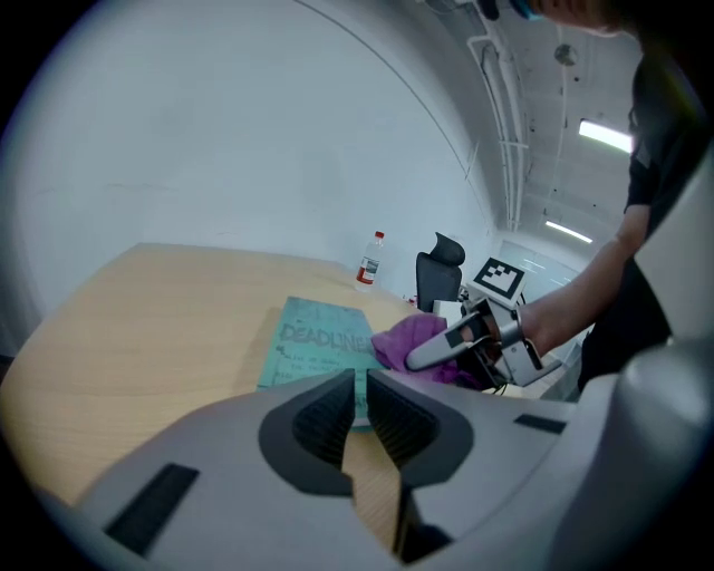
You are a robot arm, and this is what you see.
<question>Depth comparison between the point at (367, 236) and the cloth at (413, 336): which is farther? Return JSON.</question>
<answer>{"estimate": "point at (367, 236)"}</answer>
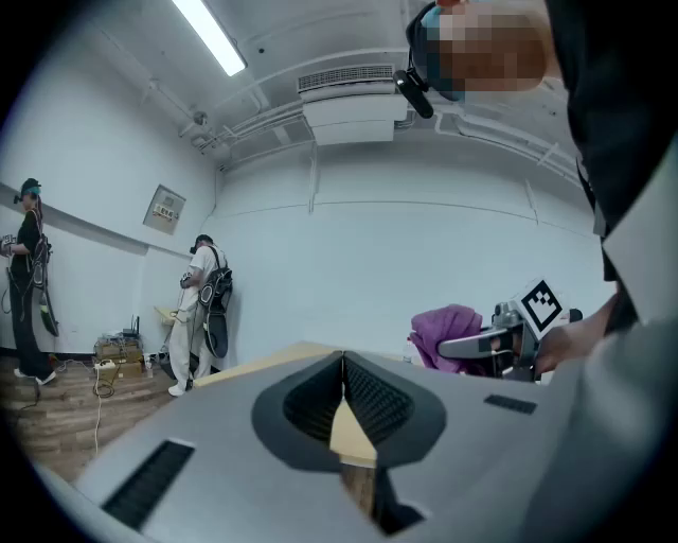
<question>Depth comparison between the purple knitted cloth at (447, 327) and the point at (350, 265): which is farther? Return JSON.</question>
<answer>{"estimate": "point at (350, 265)"}</answer>
